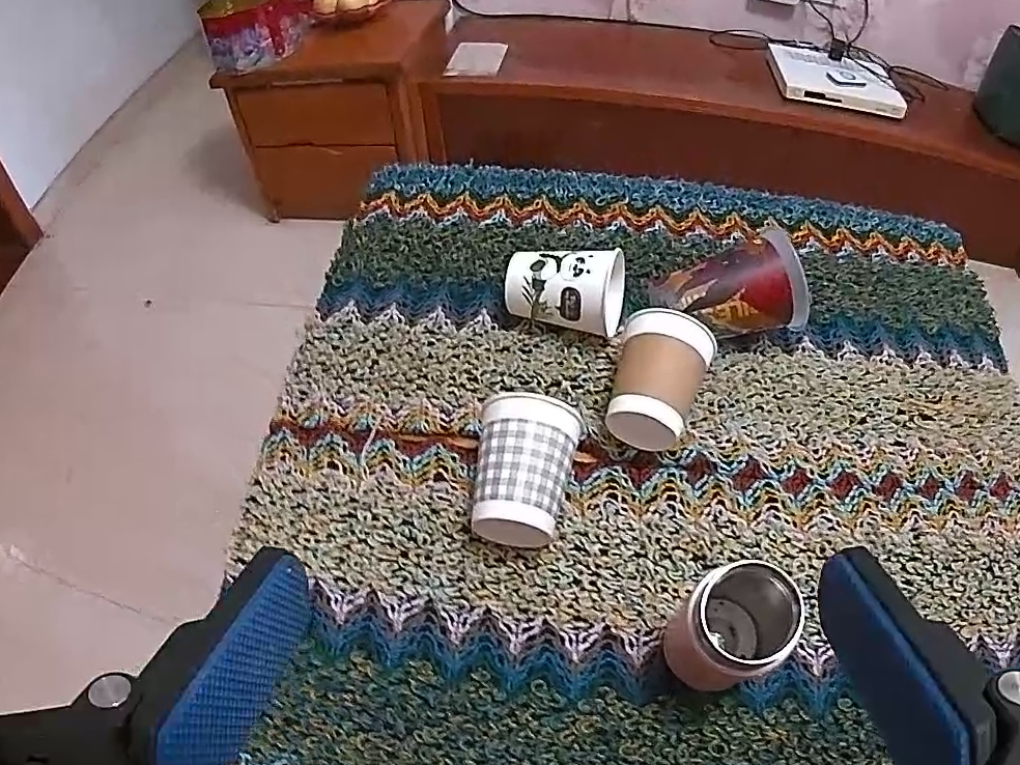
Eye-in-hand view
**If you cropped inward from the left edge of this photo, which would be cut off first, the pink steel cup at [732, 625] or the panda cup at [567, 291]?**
the panda cup

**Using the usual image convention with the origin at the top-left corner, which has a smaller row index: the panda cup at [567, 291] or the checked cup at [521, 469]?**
the panda cup

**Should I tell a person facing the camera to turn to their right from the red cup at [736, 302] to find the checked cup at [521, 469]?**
yes

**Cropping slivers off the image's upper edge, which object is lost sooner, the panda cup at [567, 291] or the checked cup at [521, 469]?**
the panda cup

